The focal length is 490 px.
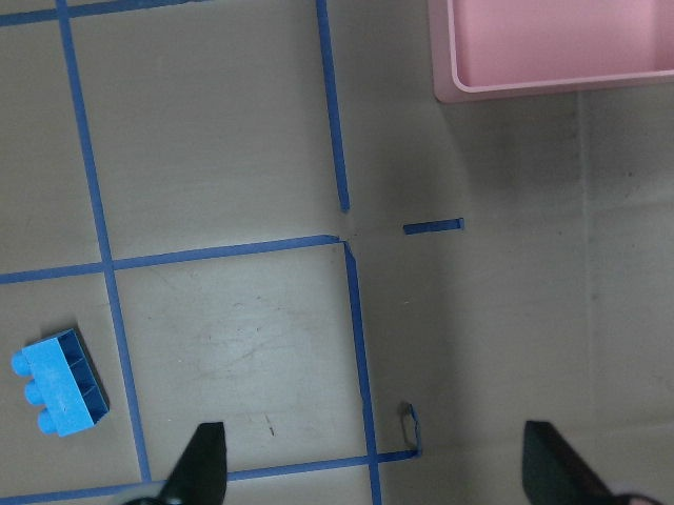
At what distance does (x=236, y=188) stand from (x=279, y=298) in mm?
117

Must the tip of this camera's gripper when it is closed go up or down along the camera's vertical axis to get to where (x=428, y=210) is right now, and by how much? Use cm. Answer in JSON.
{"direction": "up", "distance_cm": 10.1}

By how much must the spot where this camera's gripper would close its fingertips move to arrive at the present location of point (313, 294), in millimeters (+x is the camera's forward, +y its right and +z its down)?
(334, -39, -17)

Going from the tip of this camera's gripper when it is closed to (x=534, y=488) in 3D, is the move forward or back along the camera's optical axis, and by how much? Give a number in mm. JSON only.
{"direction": "back", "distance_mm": 23}

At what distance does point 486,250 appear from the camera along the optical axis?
49.2cm

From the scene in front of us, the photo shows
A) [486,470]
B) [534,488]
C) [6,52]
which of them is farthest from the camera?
[486,470]

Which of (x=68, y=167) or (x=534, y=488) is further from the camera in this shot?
(x=68, y=167)

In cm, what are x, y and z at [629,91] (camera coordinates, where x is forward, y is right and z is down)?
(47.4, 28.2, -15.9)

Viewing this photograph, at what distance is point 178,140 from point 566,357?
0.449 meters

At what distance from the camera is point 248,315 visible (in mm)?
495

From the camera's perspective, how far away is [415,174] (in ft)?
1.575

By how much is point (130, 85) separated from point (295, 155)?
169mm

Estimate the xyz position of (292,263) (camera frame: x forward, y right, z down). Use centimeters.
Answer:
(48.9, -4.8, 0.9)

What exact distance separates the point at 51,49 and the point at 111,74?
5.9 cm

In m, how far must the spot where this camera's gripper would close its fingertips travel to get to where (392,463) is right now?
0.398

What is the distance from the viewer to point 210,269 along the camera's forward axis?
1.603ft

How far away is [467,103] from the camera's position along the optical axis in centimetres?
47.3

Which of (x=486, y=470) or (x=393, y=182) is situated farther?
(x=486, y=470)

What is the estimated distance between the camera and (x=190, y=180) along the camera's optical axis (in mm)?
477

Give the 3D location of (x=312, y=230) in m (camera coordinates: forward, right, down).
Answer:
(0.485, -0.027, -0.023)

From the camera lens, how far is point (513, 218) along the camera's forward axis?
0.488 metres

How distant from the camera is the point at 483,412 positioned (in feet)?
1.688

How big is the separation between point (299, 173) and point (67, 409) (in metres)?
0.322

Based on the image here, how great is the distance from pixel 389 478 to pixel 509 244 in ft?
0.911

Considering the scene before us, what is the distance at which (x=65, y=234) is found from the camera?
48.1cm

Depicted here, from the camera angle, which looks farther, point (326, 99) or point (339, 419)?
point (339, 419)

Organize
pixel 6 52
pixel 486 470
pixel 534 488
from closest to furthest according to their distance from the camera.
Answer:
pixel 534 488
pixel 6 52
pixel 486 470
